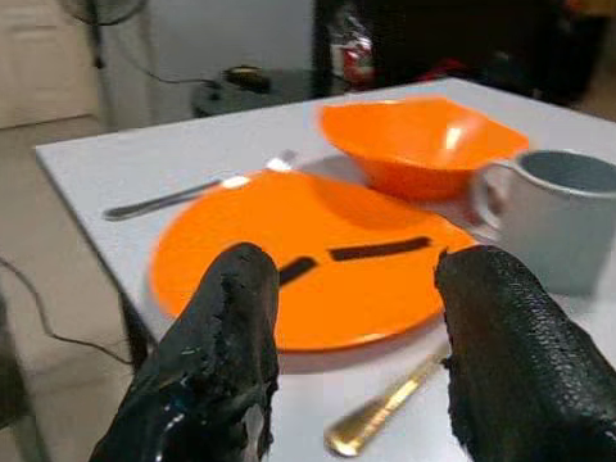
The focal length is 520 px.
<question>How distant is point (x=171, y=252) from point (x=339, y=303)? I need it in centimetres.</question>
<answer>12.6cm</answer>
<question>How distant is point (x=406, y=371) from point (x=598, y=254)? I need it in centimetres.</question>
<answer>15.8cm</answer>
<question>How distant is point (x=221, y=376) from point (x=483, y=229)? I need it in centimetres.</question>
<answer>39.2cm</answer>
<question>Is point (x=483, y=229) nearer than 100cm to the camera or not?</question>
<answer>yep</answer>
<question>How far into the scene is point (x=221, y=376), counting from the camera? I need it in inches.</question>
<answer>2.5in</answer>
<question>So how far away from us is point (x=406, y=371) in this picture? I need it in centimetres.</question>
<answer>29.7cm</answer>
